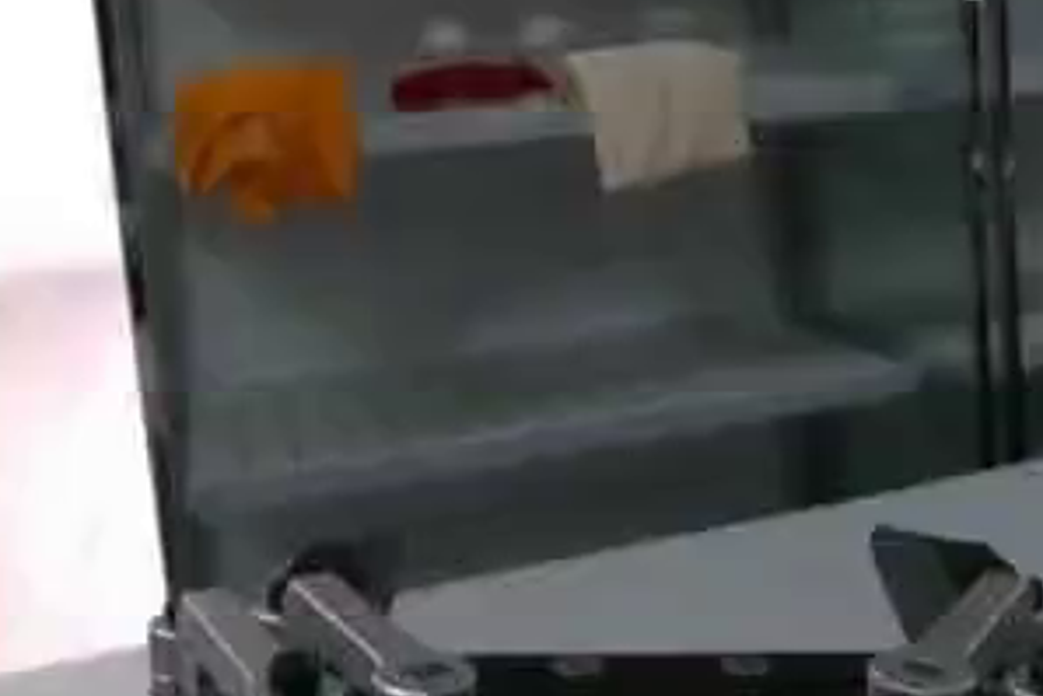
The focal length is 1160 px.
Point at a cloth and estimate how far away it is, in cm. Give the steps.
Location: (656, 89)
Edge pixels: (651, 43), (673, 177)
Apparent size = √((673 - 651)² + (177 - 43)²) = 136 px
Actual size ≈ 15.6 cm
Distance = focal length · actual size / apparent size = 1160 · 15.6 / 136 = 133.1 cm
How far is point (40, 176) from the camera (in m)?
1.66
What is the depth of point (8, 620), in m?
1.71
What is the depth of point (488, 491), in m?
1.64
